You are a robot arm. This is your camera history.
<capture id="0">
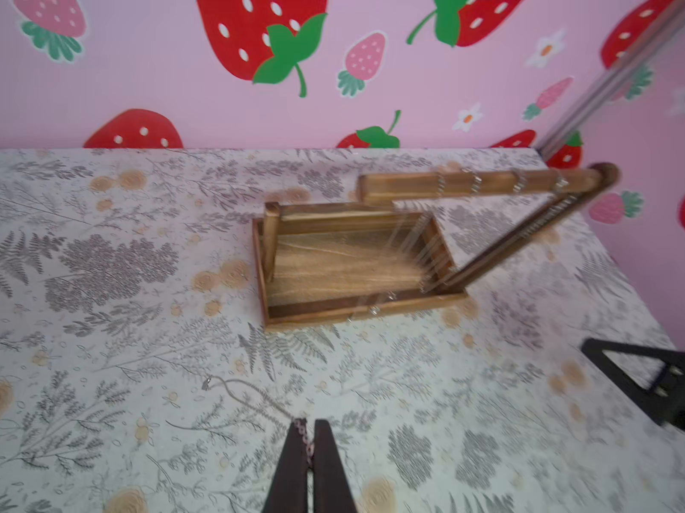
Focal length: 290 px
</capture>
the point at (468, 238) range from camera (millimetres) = 521
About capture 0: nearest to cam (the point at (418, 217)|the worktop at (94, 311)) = worktop at (94, 311)
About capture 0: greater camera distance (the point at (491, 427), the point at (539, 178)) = point at (491, 427)
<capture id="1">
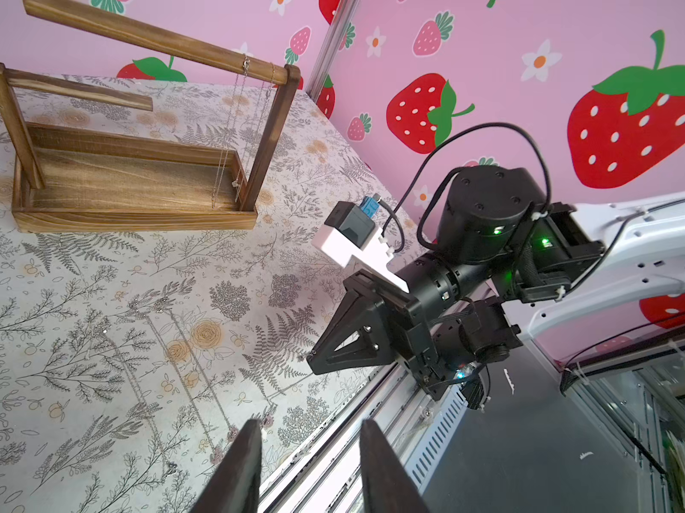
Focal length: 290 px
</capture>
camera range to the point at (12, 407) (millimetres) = 245
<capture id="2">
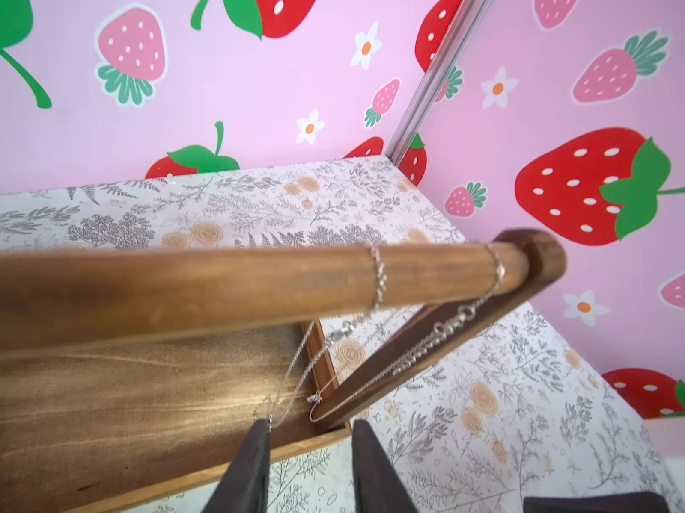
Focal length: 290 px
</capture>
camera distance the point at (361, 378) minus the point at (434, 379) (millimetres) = -160
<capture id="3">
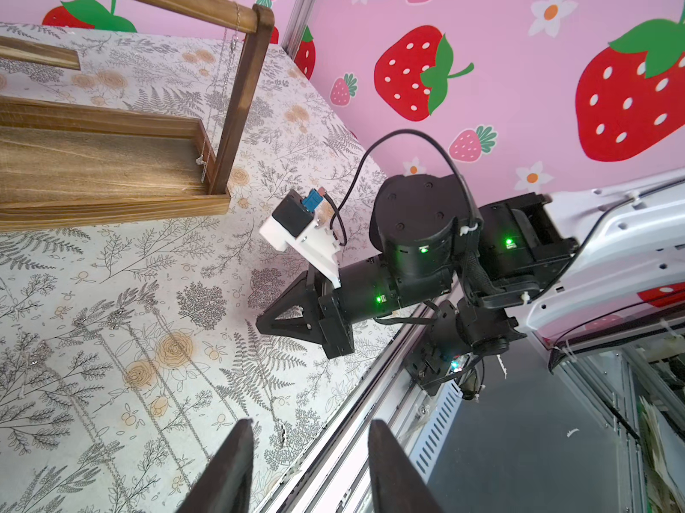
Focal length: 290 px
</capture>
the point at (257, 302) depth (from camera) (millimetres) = 390
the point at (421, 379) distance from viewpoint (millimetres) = 463
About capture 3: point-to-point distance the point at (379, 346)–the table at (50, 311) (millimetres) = 418
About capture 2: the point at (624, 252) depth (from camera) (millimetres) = 493
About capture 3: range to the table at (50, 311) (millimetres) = 267
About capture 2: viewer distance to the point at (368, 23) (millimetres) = 457
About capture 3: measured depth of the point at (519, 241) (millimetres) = 264
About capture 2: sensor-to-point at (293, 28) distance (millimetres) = 392
